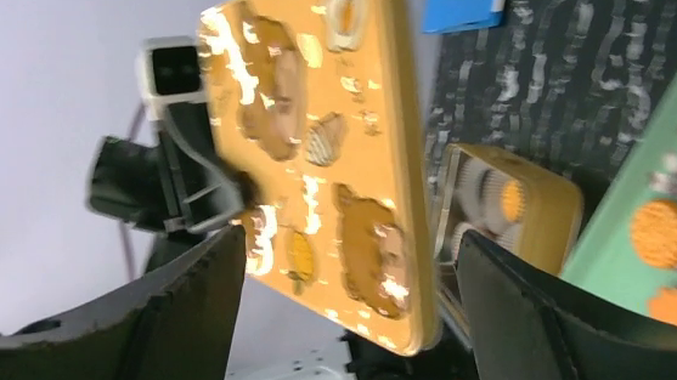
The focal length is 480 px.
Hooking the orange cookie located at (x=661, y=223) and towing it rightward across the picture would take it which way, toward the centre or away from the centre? away from the centre
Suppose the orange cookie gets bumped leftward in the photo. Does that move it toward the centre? yes
